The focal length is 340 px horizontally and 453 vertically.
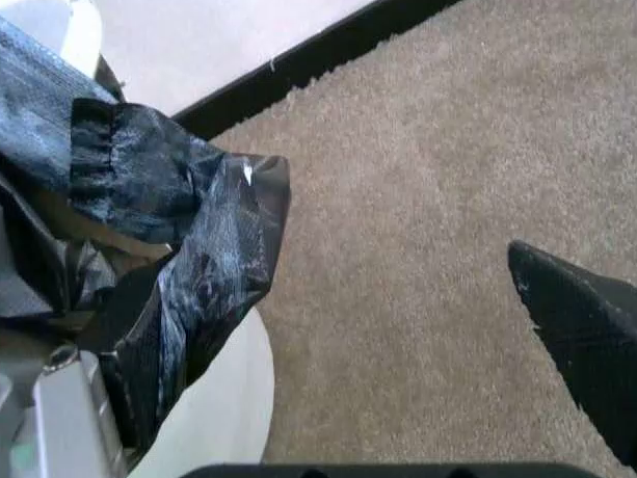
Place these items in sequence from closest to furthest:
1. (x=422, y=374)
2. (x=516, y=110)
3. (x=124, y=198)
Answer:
1. (x=124, y=198)
2. (x=422, y=374)
3. (x=516, y=110)

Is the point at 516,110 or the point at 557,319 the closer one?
the point at 557,319

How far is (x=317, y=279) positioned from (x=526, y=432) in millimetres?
217

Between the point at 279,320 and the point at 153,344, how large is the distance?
293 mm

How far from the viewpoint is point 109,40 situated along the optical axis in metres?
0.438

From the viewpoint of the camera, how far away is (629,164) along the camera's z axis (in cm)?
31.3

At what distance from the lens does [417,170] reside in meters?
0.397

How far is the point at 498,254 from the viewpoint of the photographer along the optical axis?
1.060 feet

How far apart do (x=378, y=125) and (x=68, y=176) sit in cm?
39.6

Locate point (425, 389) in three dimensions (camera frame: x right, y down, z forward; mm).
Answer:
(95, 99, 295)

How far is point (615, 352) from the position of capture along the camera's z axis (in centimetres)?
7.4

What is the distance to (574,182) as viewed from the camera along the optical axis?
32.5 cm

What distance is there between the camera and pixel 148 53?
0.459 metres

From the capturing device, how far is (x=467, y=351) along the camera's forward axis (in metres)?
0.297

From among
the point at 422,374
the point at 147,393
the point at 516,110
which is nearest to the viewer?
the point at 147,393

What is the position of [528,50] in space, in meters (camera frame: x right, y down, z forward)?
(0.268, -0.180, 0.421)

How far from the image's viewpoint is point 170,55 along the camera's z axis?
468mm

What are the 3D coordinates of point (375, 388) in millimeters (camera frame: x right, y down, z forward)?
(53, 103, 309)

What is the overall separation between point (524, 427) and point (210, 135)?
0.496 m

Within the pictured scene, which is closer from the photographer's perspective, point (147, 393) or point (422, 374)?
point (147, 393)

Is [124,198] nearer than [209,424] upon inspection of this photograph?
Yes

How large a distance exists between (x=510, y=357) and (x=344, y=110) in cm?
31.6

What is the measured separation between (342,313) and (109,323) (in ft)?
0.940
